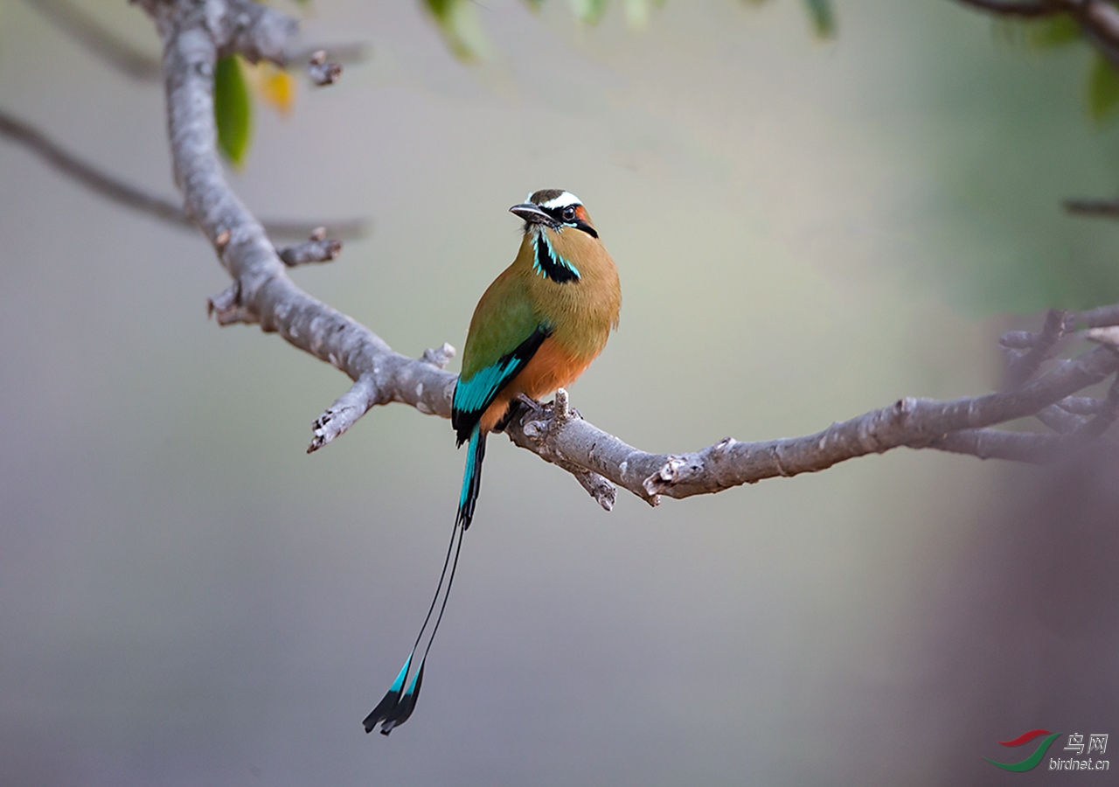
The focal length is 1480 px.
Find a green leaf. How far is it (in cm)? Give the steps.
Position in the image: (232, 110)
Opposite edges: (227, 56), (238, 166)
Span in the image = sqrt((238 - 227)**2 + (166 - 56)**2) = 111 px
Physical span ~ 7.4 cm
Distance = focal length * physical span / span in the image = 1480 * 7.4 / 111 = 98.7 cm
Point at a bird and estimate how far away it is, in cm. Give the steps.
Position in the image: (519, 368)
Opposite edges: (380, 731), (582, 203)
Span in the image = sqrt((582 - 380)**2 + (731 - 203)**2) = 565 px
Physical span ~ 29.6 cm
Distance = focal length * physical span / span in the image = 1480 * 29.6 / 565 = 77.5 cm
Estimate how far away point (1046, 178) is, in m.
0.44
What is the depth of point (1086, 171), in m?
0.44
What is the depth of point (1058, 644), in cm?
98.9
